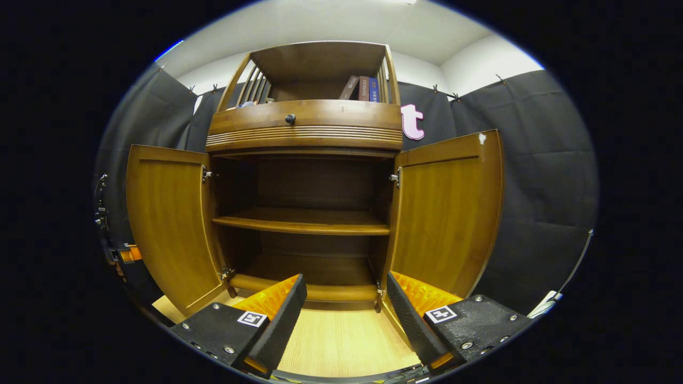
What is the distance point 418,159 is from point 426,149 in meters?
0.037

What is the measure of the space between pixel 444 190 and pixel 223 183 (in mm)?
635

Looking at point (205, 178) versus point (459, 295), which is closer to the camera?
point (459, 295)

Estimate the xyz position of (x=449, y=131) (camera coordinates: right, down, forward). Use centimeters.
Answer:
(78.1, -54.4, 100.7)

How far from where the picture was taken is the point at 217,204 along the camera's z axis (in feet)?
1.507

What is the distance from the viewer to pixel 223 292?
48.0cm

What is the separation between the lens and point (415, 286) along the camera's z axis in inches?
4.26

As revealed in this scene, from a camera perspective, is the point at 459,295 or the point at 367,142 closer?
the point at 459,295

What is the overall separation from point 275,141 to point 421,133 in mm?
976

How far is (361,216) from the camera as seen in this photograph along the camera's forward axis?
25.29 inches

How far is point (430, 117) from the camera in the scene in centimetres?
100.2

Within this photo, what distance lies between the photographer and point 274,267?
0.670 meters

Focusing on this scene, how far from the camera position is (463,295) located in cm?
15.5

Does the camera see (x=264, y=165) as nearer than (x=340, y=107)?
No

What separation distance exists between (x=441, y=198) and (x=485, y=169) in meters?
0.108

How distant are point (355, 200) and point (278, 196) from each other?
1.264 feet

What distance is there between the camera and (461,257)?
186 millimetres

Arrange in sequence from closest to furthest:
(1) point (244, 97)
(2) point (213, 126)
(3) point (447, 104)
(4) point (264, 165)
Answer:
(2) point (213, 126), (1) point (244, 97), (4) point (264, 165), (3) point (447, 104)

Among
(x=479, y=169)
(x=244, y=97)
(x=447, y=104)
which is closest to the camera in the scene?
(x=479, y=169)

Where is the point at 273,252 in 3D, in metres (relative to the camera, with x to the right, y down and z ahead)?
(-0.381, 0.348, 0.832)

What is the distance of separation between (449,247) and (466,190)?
0.104 metres

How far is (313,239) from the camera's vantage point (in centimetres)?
85.5

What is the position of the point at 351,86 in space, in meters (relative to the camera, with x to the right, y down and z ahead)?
(0.037, -0.540, 0.600)
